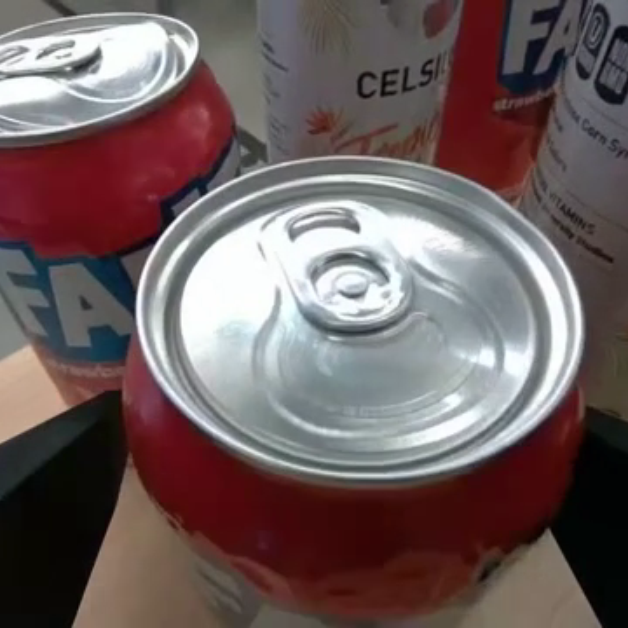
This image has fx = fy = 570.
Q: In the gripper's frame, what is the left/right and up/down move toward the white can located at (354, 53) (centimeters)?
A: The in-plane displacement from the gripper axis to the white can located at (354, 53) amounts to 1.0 centimeters right and 7.0 centimeters up.
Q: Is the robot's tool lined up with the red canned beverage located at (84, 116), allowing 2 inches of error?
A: No.
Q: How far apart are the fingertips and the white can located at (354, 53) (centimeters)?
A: I'd put it at 9.4 centimeters.
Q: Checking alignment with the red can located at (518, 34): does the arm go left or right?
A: My answer: right.
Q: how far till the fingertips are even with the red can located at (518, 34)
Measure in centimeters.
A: Estimated 12.1 centimeters.
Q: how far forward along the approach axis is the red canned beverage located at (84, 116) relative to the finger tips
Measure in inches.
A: The red canned beverage located at (84, 116) is 0.5 inches ahead.
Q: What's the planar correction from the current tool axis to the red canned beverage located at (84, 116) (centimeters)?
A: To line the gripper up with the red canned beverage located at (84, 116) in its own frame, it should move 4.5 centimeters left and 5.5 centimeters up.
